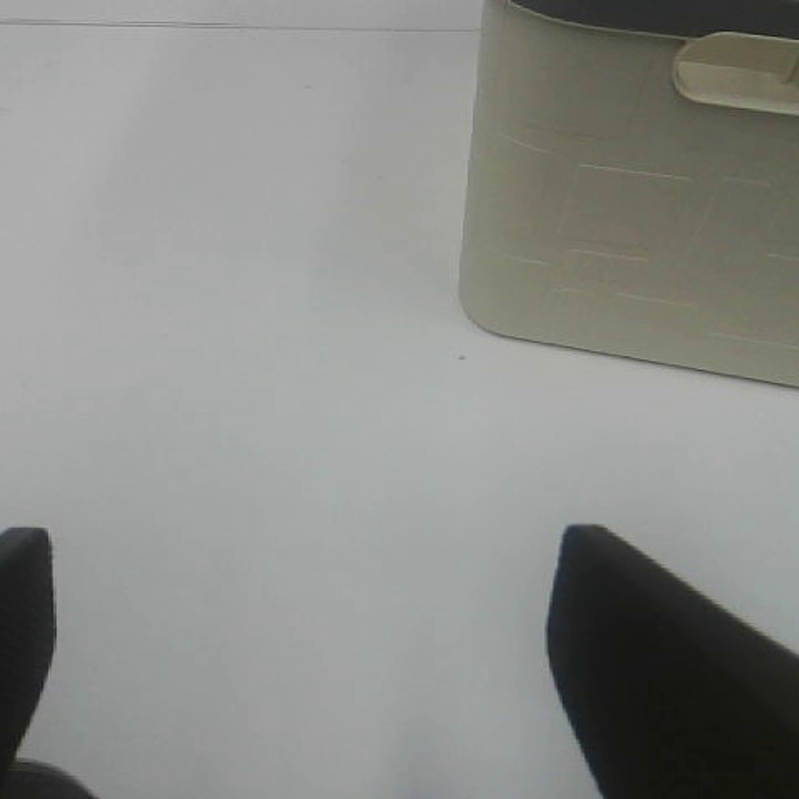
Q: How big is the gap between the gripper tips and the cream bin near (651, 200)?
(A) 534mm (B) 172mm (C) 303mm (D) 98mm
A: C
